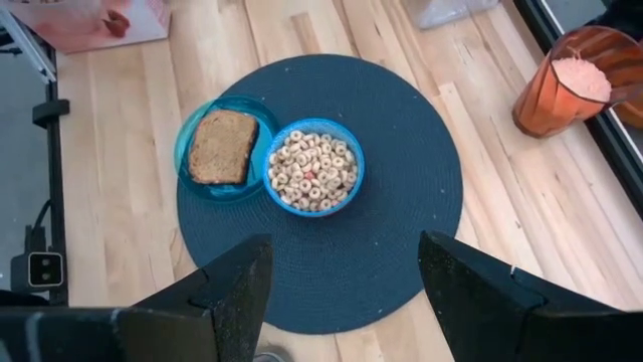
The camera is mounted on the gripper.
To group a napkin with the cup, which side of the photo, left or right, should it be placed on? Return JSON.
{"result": "right"}
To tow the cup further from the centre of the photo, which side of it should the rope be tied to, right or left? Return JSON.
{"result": "right"}
